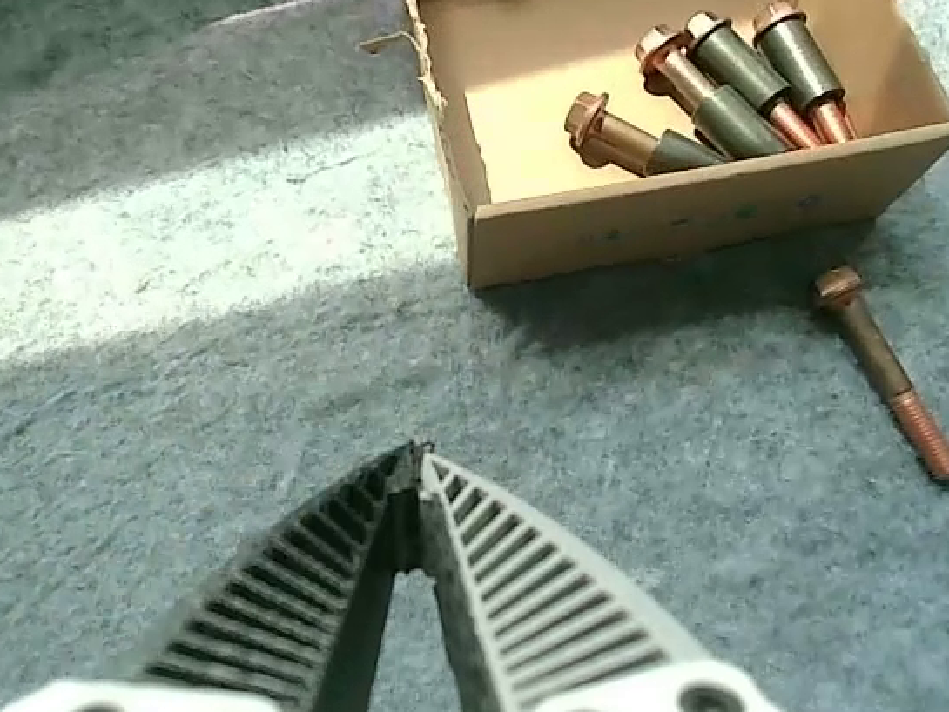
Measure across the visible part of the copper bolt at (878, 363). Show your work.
Actual span ~ 7.5 cm
Opposite edges: (828, 271), (942, 483)
Apparent span = sqrt((942 - 828)**2 + (483 - 271)**2) = 241 px
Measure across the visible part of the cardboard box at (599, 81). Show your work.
Actual span ~ 16.0 cm
Opposite edges: (430, 108), (908, 33)
Apparent span = sqrt((908 - 430)**2 + (108 - 33)**2) = 484 px
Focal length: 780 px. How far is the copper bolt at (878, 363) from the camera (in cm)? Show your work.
Distance = focal length * actual span / apparent span = 780 * 7.5 / 241 = 24.3 cm
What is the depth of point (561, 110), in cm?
30.0
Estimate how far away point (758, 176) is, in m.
0.23
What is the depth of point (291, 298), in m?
0.27
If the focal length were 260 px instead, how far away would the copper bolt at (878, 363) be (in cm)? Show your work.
Distance = focal length * actual span / apparent span = 260 * 7.5 / 241 = 8.1 cm
